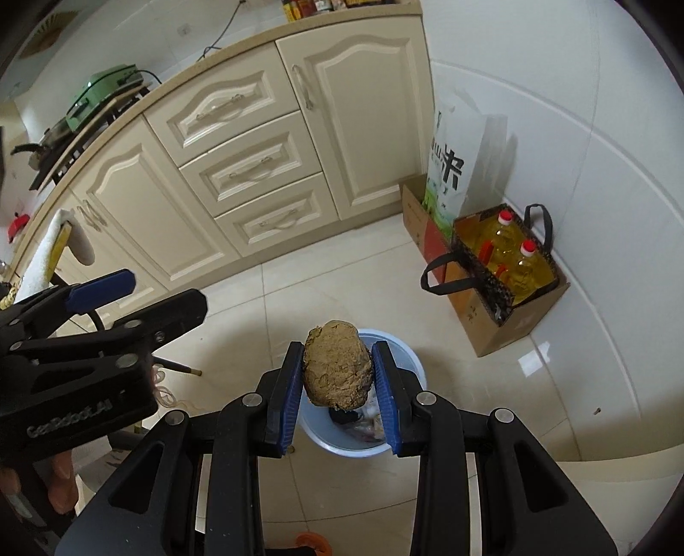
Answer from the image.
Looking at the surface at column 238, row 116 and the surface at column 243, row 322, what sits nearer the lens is the surface at column 238, row 116.
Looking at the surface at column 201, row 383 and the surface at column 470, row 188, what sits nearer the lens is the surface at column 470, row 188.
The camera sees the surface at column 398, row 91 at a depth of 0.600 m.
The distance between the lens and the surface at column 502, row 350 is 0.622 m.
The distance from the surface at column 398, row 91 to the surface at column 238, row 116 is 0.452 m.
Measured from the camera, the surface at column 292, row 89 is 0.547 m away.
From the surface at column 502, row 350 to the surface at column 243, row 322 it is 0.849 m.
